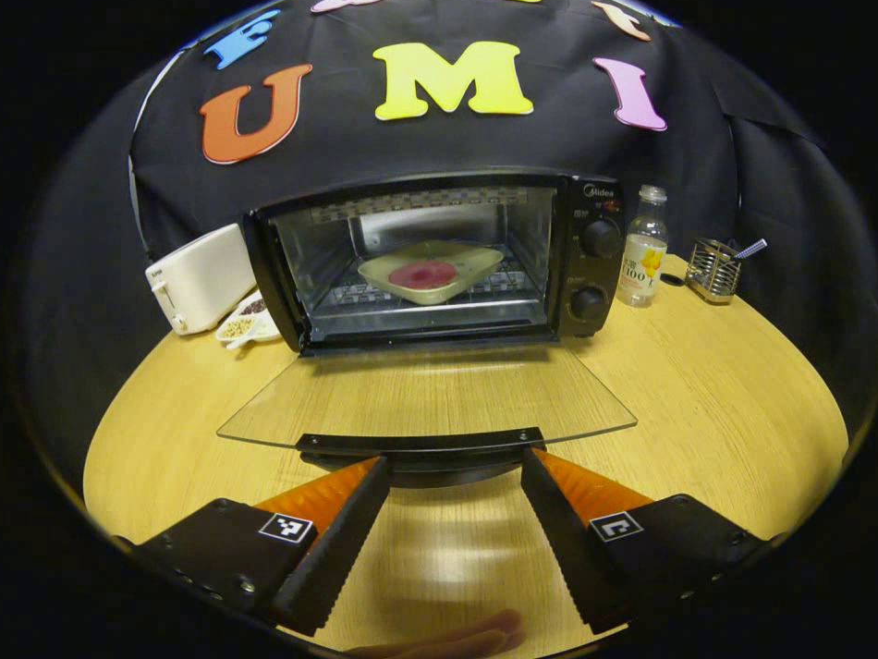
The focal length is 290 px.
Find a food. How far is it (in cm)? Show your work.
Position in the image: (426, 274)
Edge pixels: (389, 274), (457, 274)
Size in pixels = 457 − 389 = 68 px
Physical size ≈ 7.6 cm
Depth = focal length × physical size ÷ size in pixels = 290 × 7.6 ÷ 68 = 32.4 cm
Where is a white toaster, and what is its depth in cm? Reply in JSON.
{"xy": [213, 264], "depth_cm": 36.3}
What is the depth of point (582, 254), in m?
0.223
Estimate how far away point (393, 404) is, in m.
0.250
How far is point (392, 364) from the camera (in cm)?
29.4
